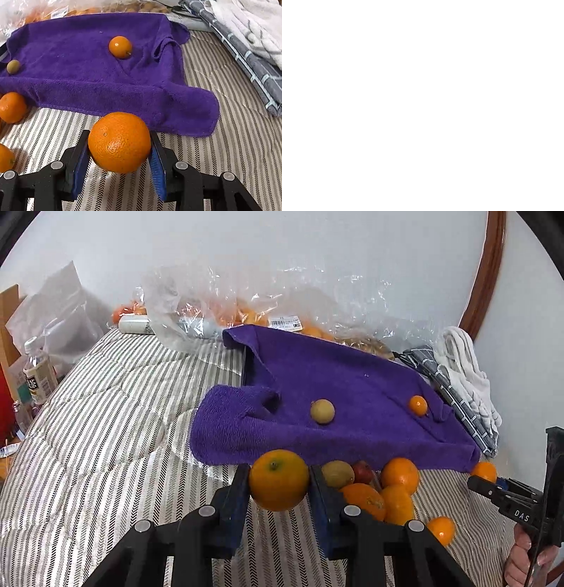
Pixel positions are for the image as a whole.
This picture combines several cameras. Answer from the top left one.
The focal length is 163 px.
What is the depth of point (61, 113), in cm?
17.5
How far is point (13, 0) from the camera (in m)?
0.376
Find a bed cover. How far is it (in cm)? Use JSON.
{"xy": [234, 164], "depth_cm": 10.9}
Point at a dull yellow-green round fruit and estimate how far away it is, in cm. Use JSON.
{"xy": [13, 66], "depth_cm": 22.9}
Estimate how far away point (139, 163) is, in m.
0.093
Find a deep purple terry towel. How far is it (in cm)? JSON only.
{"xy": [89, 72], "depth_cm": 21.2}
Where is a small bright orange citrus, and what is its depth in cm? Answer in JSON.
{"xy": [120, 47], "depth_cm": 21.2}
